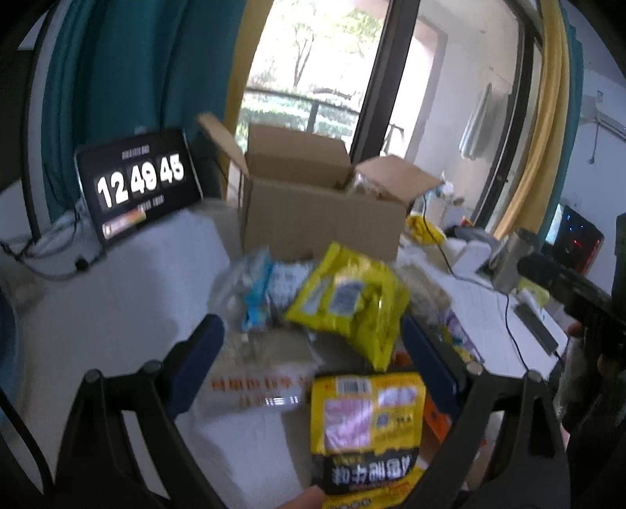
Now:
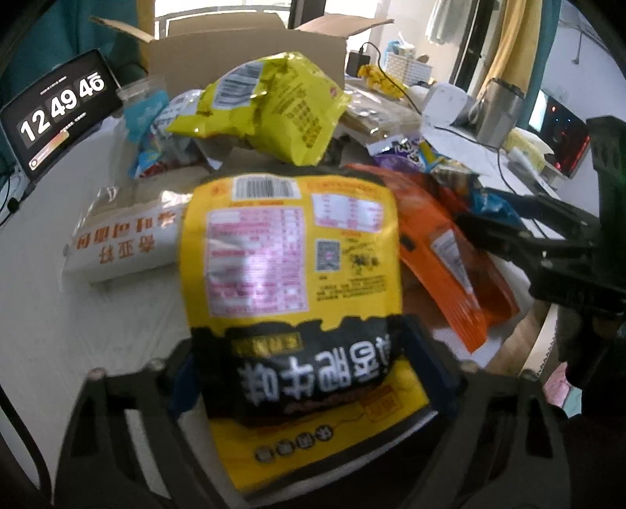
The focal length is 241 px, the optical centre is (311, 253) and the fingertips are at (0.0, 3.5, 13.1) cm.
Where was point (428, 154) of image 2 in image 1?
[449, 337]
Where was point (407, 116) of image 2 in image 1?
[443, 301]
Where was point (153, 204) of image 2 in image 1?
[275, 370]
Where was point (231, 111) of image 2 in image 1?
[338, 317]
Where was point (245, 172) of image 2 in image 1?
[341, 372]
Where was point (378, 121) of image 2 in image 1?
[422, 309]
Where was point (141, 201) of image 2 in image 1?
[263, 363]
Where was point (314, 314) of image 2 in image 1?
[372, 447]
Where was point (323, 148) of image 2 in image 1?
[389, 351]
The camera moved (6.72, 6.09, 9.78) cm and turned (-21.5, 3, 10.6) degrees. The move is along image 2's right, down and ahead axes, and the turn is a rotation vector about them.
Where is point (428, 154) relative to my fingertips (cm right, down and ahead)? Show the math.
Same point in image 1: (449, 337)
Lens distortion: too large to triangulate
Depth by eye: about 22.2 cm
Right of the camera: about 12.6 cm
Down from the camera: about -10.7 cm
Offset = (right, down, depth) - fingertips = (12.6, -10.7, 22.2) - (0.0, 3.5, 13.1) = (12.6, -14.2, 9.1) cm
If I closed now, would that point be between the fingertips? no
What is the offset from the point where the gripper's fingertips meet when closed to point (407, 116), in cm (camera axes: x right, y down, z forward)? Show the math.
Same point in image 1: (443, 301)
Lens distortion: too large to triangulate
Depth by eye: about 21.6 cm
Right of the camera: about 10.5 cm
Down from the camera: about -15.0 cm
Offset = (right, down, depth) - fingertips = (10.5, -15.0, 21.6) - (0.0, 3.5, 13.1) = (10.5, -18.5, 8.5) cm
If I closed now, would that point be between the fingertips? no
